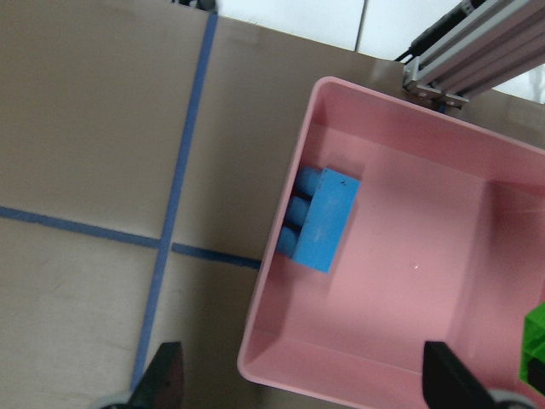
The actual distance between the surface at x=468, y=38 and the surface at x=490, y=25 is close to 25 mm.
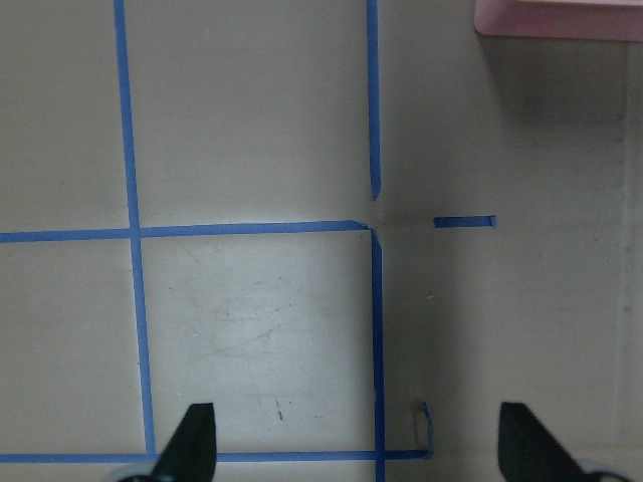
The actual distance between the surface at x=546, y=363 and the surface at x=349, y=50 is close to 362 mm.
